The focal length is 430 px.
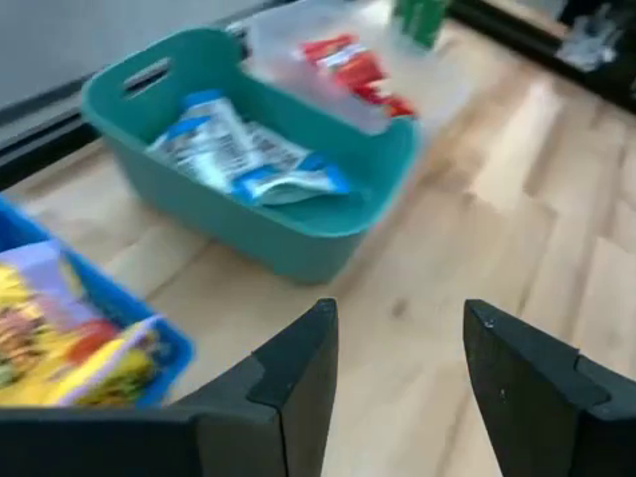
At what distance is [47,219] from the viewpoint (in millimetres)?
315

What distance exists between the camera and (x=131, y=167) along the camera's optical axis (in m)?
0.290

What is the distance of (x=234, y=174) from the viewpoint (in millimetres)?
345

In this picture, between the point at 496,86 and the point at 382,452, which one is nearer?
the point at 382,452

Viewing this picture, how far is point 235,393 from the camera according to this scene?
63mm

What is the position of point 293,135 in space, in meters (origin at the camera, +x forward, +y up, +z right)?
(0.378, 0.089, -0.020)

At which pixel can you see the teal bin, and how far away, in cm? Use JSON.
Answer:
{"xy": [229, 213], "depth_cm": 26.6}

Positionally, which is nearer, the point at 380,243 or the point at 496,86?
the point at 380,243

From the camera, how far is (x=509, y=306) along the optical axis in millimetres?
330

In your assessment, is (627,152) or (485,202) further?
(627,152)

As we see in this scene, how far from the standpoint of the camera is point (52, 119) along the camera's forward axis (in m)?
0.348

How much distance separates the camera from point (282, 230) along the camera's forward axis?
0.820 feet

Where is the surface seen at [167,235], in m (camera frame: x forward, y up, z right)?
(0.322, 0.002, -0.106)

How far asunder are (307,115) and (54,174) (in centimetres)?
19.5

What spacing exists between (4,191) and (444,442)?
342 mm

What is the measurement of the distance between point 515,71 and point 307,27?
0.974 feet

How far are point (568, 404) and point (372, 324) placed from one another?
0.819 feet

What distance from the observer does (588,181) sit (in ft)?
1.462
